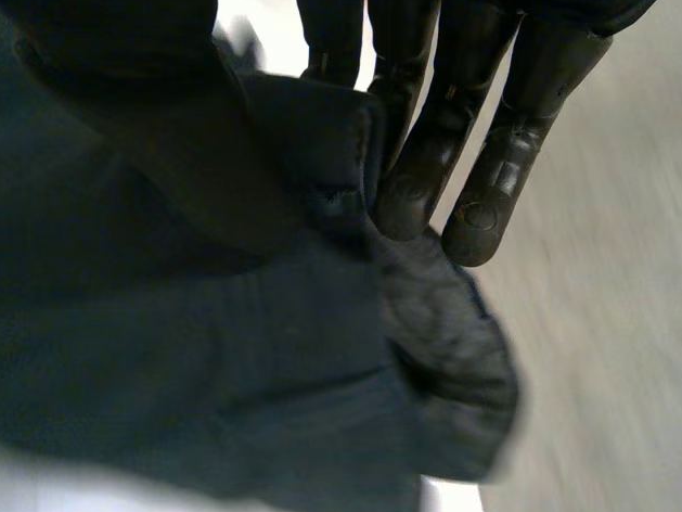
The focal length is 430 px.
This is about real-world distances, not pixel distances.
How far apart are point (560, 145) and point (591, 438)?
38.3cm

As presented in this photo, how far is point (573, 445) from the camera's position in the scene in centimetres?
53.9

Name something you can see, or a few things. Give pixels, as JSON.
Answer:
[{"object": "shorts", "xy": [213, 355]}]

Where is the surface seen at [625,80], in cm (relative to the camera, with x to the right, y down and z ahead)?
(36.9, -22.7, 54.9)

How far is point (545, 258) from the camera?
1.905ft

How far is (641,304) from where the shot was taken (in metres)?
0.515

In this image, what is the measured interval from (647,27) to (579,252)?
0.978ft

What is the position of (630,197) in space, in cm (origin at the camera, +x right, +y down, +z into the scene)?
(36.3, -7.3, 53.2)

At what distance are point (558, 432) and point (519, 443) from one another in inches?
2.10

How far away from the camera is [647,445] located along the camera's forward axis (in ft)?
1.633

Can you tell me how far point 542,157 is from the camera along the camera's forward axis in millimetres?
596

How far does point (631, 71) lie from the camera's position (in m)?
0.546

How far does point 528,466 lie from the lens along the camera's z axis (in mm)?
566

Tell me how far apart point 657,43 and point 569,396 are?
46.0cm

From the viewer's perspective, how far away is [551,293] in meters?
0.573
